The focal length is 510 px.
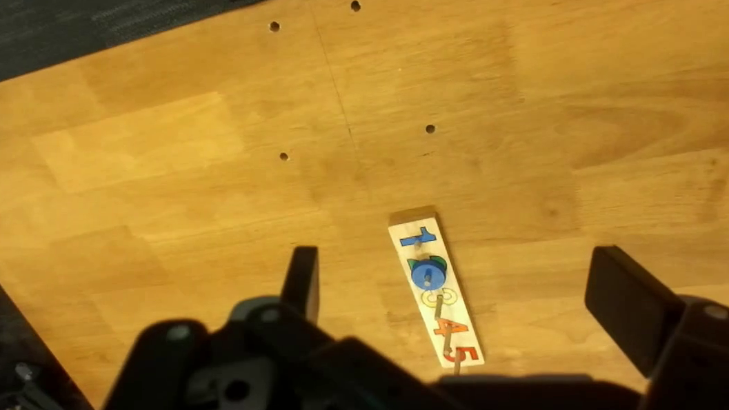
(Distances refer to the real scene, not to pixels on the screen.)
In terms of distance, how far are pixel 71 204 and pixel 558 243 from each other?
584 millimetres

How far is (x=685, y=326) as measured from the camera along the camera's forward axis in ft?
0.362

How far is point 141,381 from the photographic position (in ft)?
0.298

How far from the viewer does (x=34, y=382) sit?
1.886 meters

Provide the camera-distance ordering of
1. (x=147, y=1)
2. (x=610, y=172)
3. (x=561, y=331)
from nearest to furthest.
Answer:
(x=610, y=172)
(x=561, y=331)
(x=147, y=1)

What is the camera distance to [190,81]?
20.40 inches

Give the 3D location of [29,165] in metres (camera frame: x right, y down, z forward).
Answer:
(-0.411, -0.048, 0.623)

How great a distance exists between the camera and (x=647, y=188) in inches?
18.43

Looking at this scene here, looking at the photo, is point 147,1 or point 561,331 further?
point 147,1

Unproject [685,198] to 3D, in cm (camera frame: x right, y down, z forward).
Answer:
(29.5, -0.6, 46.4)

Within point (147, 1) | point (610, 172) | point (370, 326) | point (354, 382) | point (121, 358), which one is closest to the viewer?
point (354, 382)

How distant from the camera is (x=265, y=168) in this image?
21.68 inches

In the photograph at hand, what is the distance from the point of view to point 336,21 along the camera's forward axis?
45.6 cm

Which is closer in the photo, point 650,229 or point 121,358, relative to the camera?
point 650,229

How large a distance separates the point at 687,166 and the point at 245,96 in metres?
0.420

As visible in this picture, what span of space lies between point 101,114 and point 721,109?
0.606 metres

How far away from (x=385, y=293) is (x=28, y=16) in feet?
4.345

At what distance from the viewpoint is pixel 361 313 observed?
62.4cm

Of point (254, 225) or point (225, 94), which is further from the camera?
point (254, 225)

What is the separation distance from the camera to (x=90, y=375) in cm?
81.9

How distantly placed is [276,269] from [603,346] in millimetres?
388

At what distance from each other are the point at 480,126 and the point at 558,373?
0.324 metres

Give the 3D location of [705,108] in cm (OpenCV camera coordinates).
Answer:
(28.5, -8.1, 42.3)
